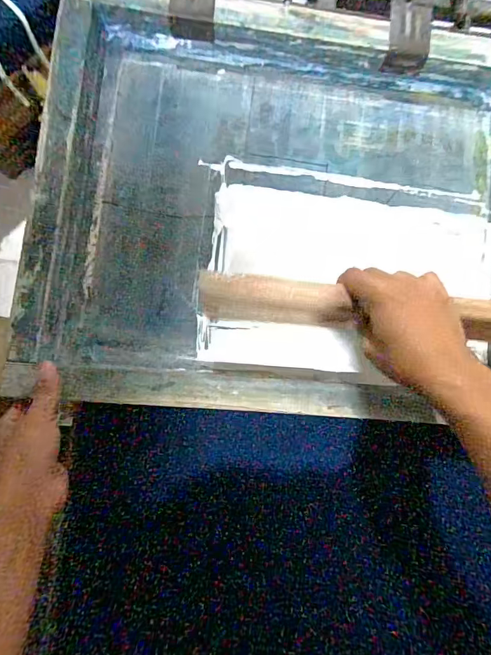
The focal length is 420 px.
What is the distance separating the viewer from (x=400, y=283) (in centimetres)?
34.5

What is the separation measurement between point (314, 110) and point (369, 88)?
0.08 m

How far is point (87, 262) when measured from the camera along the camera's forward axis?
1.646 feet

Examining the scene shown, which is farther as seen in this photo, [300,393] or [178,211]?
[178,211]

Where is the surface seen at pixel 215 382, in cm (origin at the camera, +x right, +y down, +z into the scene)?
(-3.1, 5.8, 46.0)

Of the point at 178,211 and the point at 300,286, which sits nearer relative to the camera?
the point at 300,286

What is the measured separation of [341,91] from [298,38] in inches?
3.09

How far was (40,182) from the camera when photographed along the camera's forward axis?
1.531ft

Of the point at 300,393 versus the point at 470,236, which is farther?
the point at 470,236

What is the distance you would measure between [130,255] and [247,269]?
0.14 m

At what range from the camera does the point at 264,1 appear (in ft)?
1.61

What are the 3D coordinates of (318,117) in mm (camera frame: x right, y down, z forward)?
(93, -264, 519)

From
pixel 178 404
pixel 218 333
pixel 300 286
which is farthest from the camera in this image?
pixel 218 333

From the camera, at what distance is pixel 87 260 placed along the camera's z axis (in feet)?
1.65

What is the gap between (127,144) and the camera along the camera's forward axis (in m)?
0.52

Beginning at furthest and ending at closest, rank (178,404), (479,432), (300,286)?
1. (178,404)
2. (300,286)
3. (479,432)

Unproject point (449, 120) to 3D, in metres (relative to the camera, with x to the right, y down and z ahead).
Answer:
(0.266, -0.271, 0.526)

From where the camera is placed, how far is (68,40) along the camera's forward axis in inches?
18.90

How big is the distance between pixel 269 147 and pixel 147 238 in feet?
0.61

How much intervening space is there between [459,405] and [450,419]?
0.02 metres

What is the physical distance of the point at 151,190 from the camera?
1.693ft

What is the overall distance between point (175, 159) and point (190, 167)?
0.02m

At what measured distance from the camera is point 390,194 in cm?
51.8
